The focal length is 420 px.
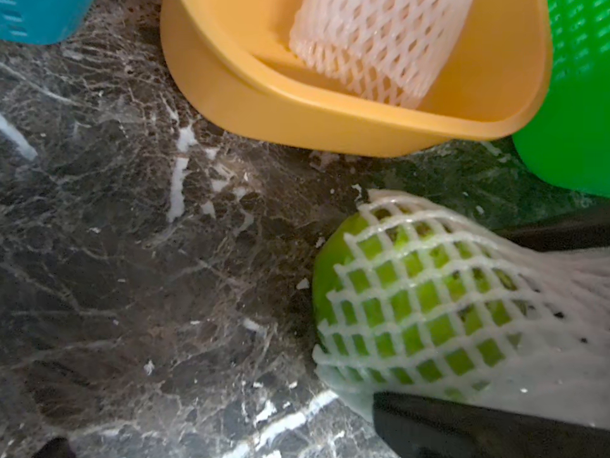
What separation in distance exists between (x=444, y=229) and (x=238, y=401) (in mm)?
100

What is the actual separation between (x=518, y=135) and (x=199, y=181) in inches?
7.38

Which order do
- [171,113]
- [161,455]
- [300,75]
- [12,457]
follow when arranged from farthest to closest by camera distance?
[300,75] → [171,113] → [161,455] → [12,457]

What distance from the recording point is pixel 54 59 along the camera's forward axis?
15.5cm

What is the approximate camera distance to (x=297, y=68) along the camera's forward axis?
0.662ft

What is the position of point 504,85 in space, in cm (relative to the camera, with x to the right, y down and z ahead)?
(8.4, -5.8, 19.0)

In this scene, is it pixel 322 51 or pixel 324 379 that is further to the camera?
pixel 322 51

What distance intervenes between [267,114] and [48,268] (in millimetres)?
93

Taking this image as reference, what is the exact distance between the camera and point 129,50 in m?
0.169

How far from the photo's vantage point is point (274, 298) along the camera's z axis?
0.599 ft

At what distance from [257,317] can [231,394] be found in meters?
0.030

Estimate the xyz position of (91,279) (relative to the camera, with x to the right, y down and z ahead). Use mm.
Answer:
(-79, 17, 150)

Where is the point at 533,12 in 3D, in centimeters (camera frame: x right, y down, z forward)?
(9.5, -8.6, 18.8)

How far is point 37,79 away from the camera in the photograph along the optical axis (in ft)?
0.496

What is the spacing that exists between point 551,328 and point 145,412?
13.7 centimetres

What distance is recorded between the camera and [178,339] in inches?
6.36

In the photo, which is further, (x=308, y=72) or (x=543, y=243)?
(x=308, y=72)

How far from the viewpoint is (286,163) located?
0.642ft

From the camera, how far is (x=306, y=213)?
19.6 centimetres

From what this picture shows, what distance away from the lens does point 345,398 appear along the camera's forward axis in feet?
0.517

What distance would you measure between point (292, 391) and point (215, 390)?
0.110 feet

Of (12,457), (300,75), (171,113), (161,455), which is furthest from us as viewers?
(300,75)

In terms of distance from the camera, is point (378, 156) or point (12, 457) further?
point (378, 156)
